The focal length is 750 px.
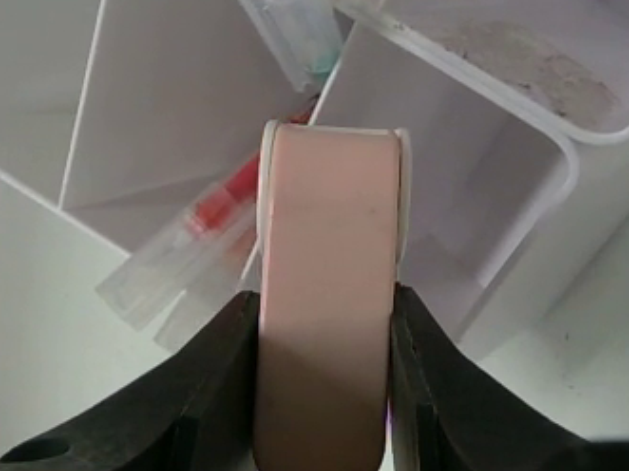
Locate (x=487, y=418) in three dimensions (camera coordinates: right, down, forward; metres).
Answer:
(0.019, 0.020, 0.082)

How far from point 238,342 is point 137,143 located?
4.15 inches

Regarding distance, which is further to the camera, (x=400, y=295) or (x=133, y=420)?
(x=400, y=295)

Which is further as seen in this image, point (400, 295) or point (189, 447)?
point (400, 295)

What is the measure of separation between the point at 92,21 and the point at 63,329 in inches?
13.23

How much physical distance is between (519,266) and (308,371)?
0.192 feet

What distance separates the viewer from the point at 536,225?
0.15 m

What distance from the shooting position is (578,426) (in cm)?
23.7

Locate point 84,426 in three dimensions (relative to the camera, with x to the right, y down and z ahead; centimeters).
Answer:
(-2.5, 2.1, 8.5)

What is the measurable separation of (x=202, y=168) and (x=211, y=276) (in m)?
0.05

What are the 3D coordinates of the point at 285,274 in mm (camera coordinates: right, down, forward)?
(-5, 6, 128)

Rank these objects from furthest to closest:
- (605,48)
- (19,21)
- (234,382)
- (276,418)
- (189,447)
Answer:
(19,21)
(605,48)
(276,418)
(234,382)
(189,447)

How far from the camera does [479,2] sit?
0.16 metres

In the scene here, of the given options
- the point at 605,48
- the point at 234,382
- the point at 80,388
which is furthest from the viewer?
the point at 80,388

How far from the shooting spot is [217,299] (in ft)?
0.63

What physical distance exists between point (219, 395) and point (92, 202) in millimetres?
129

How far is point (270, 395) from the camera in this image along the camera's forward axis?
0.13m

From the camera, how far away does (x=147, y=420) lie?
0.280 ft

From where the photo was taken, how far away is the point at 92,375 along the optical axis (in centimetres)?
49.7

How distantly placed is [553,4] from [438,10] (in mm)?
47

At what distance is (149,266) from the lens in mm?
184

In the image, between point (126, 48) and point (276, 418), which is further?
point (126, 48)

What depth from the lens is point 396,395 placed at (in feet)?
0.36
